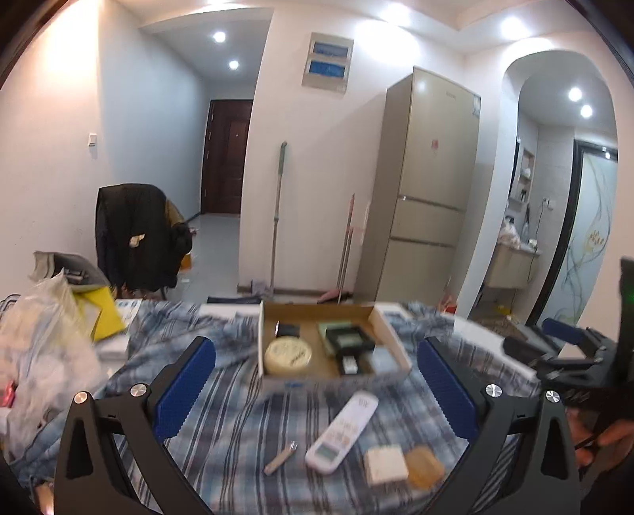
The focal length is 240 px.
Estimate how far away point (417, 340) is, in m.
0.446
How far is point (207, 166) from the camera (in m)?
3.744
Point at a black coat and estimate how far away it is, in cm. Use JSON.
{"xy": [135, 234], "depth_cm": 111.2}
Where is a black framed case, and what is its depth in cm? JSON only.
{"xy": [348, 339], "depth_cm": 40.4}
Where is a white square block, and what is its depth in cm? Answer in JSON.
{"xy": [384, 466], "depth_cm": 20.3}
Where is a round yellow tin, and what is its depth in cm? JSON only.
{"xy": [287, 353], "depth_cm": 33.3}
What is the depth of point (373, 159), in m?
1.608
